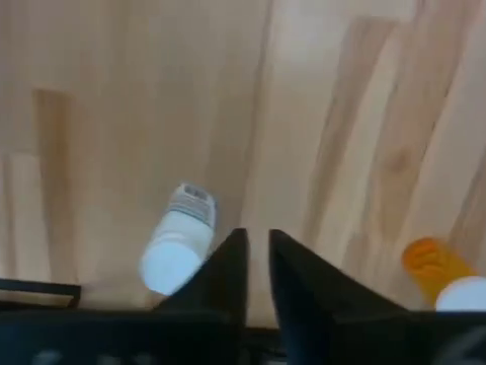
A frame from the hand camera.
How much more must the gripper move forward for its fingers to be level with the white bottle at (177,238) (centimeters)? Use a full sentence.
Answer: The remaining forward travel before the fingers are even with the white bottle at (177,238) is 8.0 centimeters.
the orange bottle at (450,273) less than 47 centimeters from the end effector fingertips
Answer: yes
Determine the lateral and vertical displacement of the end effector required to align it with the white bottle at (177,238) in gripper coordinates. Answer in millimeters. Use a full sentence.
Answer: Aligning the claw with the white bottle at (177,238) in gripper coordinates takes 41 millimeters to the left and 43 millimeters down.
